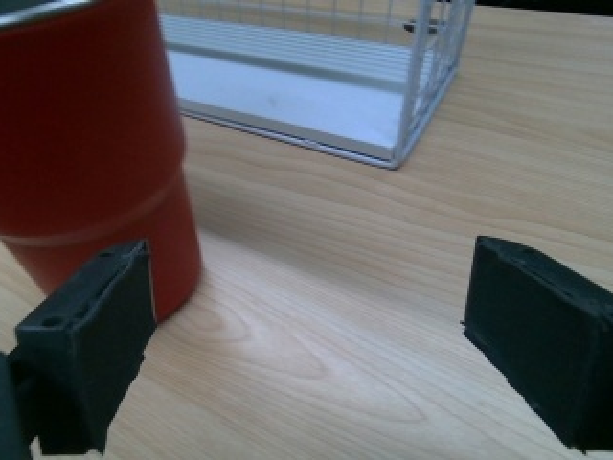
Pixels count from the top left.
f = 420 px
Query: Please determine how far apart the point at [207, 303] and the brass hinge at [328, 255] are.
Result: no brass hinge in view
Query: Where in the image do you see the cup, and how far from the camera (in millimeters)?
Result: [43, 144], 108 millimeters
